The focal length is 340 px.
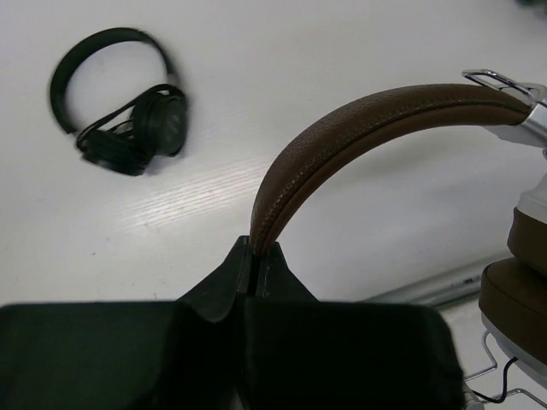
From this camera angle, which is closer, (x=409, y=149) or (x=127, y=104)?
(x=127, y=104)

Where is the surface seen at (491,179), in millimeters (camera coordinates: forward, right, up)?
(399, 262, 34)

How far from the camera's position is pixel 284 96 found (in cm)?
39.8

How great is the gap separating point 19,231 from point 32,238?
1.9 cm

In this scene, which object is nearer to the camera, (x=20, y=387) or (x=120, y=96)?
(x=20, y=387)

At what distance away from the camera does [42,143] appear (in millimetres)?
405

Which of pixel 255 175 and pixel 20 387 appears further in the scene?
pixel 255 175

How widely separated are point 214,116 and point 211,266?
0.18 metres

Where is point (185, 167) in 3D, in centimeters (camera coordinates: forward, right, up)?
(40.4, -10.5, 4.8)

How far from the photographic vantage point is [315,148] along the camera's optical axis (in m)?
0.11

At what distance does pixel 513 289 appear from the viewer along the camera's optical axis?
15.3 cm

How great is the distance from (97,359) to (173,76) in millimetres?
391

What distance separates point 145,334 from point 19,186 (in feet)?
1.58

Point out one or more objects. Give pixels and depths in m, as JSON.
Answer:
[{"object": "small all-black headset", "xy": [128, 128], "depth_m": 0.354}]

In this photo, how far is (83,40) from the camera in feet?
1.24

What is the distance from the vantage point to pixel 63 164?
406 millimetres

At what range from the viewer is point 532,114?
0.378 feet

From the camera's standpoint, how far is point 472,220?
403 mm
